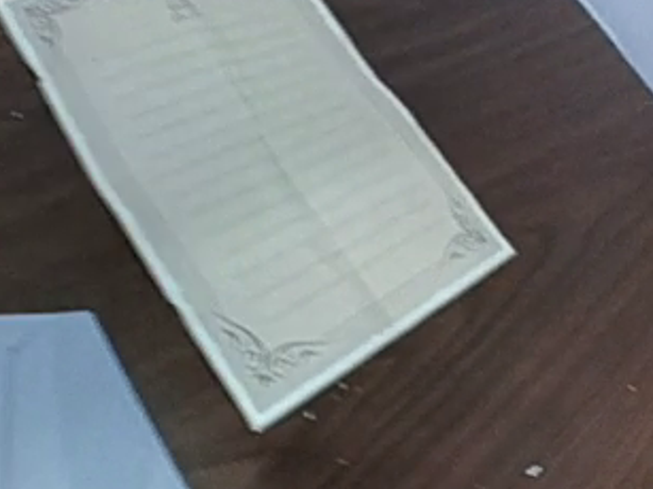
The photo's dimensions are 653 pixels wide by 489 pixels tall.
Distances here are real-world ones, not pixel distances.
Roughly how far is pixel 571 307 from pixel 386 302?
13.0cm

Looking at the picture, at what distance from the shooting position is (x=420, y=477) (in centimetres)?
31.2

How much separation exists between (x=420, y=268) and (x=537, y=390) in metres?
0.091

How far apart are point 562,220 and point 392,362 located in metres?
0.173

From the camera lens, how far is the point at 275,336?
31.2 cm

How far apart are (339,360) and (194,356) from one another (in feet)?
0.216

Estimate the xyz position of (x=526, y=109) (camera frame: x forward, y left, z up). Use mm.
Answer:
(474, -136, 94)

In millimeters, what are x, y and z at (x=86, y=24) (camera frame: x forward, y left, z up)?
(349, 126, 115)

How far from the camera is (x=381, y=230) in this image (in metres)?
0.366

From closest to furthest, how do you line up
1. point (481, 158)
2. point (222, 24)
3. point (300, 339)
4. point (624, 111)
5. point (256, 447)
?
point (256, 447) < point (300, 339) < point (222, 24) < point (481, 158) < point (624, 111)

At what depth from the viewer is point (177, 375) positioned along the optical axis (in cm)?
28.8

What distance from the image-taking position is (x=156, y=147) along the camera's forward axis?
0.334 meters

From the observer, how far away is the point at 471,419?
1.110 feet

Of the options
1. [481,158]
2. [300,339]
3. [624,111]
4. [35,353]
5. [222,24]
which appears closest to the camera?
[35,353]

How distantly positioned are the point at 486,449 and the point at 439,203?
5.36 inches

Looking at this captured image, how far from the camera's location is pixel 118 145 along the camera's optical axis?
0.326 metres

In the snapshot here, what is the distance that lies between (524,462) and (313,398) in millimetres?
117

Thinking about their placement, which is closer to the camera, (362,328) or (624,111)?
(362,328)

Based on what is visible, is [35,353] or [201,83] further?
[201,83]

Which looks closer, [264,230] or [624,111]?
[264,230]

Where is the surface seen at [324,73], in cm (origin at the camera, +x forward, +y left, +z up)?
(40.5, 0.2, 9.8)

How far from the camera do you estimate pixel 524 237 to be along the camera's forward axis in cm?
41.5

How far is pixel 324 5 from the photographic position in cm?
43.2
